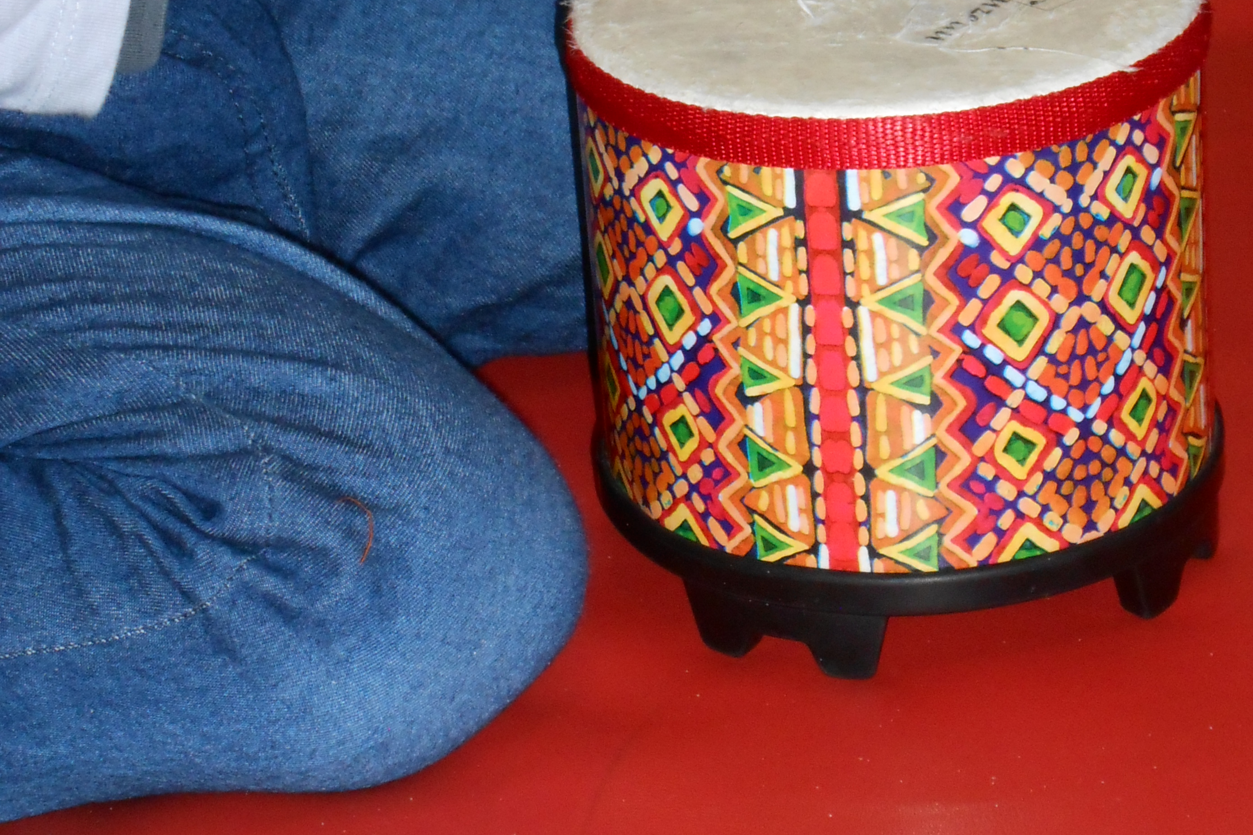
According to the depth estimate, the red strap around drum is 1.113 meters from the camera.
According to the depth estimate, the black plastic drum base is 1.181 meters from the camera.
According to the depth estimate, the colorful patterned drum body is 1.139 meters from the camera.
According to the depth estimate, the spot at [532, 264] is 1.406 meters from the camera.
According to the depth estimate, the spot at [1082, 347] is 1.161 meters from the camera.
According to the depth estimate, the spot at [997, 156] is 1.124 meters from the camera.
